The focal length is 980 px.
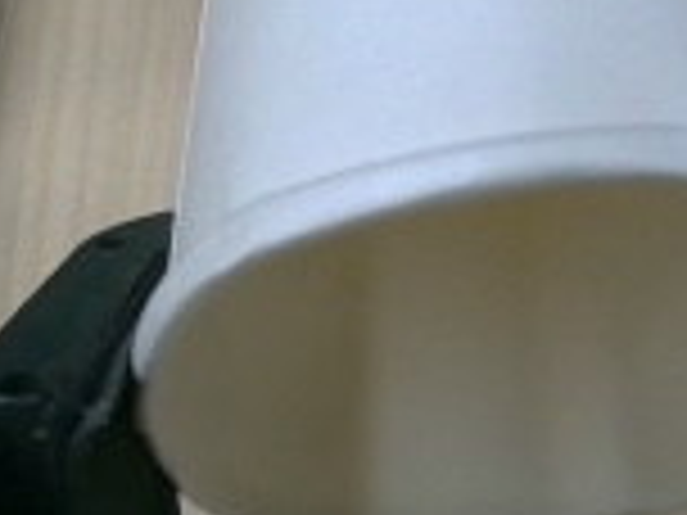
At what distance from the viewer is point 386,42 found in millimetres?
58

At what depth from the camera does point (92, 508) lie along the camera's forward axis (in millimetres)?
71

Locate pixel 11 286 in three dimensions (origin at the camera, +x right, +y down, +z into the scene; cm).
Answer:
(-7.4, 0.6, 23.0)

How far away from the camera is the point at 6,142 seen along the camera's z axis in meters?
0.248

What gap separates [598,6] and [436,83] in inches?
0.47

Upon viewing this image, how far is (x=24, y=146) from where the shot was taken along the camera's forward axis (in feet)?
0.807

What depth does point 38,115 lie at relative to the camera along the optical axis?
0.249m

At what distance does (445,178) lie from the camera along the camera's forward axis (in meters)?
0.051

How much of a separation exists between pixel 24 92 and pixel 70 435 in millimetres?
202

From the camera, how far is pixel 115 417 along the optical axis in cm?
7.2

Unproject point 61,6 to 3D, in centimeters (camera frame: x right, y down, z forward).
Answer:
(-7.4, -6.6, 26.3)

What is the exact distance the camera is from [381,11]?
60 mm

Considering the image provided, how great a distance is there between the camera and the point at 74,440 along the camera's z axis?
0.069 metres

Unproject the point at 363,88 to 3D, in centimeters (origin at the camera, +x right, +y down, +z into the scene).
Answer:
(0.1, -1.0, 5.7)
